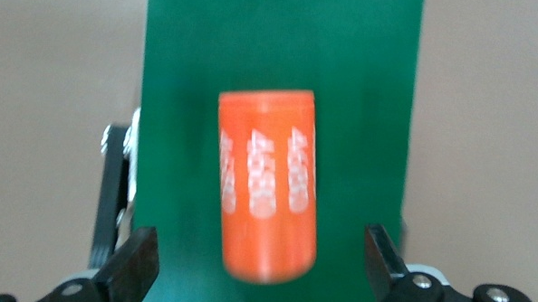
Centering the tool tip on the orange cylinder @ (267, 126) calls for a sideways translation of 0.3 cm to the right.
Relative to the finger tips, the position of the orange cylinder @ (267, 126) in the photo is higher.
